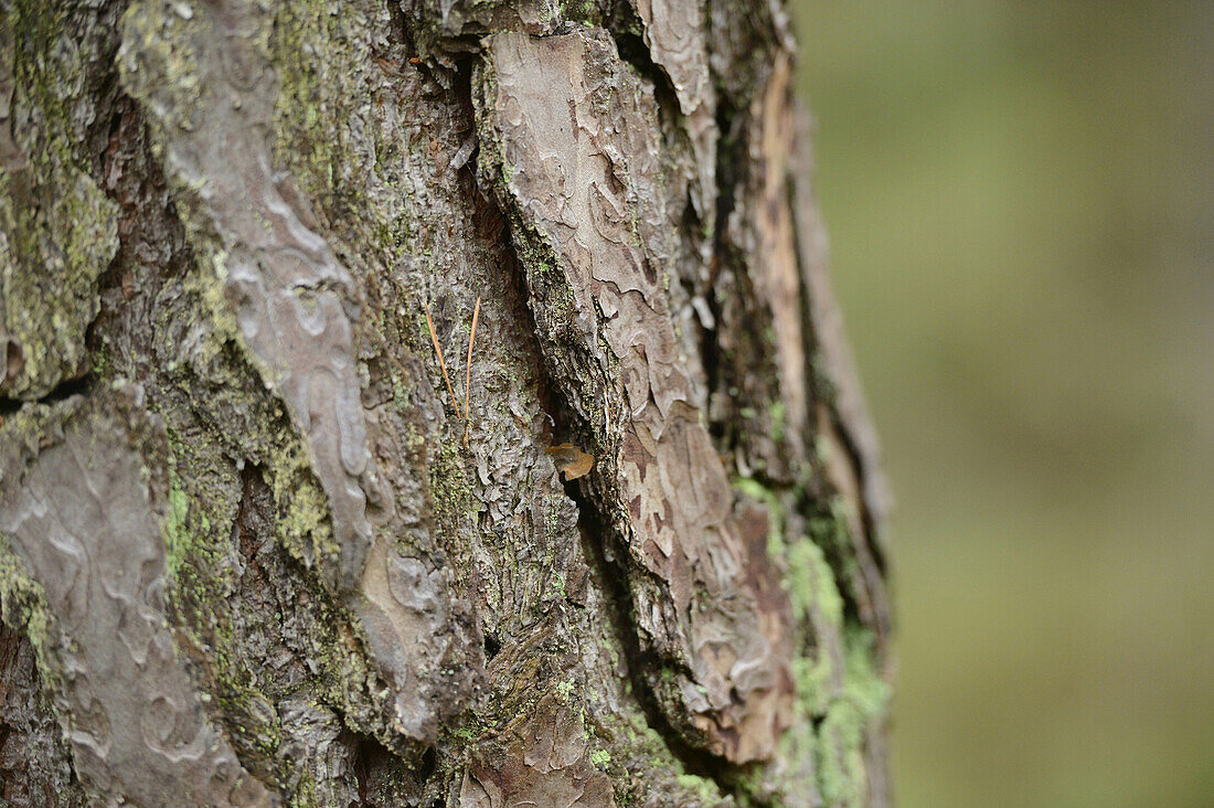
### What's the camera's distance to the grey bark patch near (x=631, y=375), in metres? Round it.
0.25 m

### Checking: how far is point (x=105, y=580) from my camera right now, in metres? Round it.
0.23 m

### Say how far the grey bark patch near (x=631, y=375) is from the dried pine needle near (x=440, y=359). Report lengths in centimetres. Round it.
5 cm

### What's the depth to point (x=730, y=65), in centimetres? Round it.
30 cm

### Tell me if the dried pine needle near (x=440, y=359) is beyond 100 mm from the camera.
Yes

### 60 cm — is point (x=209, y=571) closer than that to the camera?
Yes

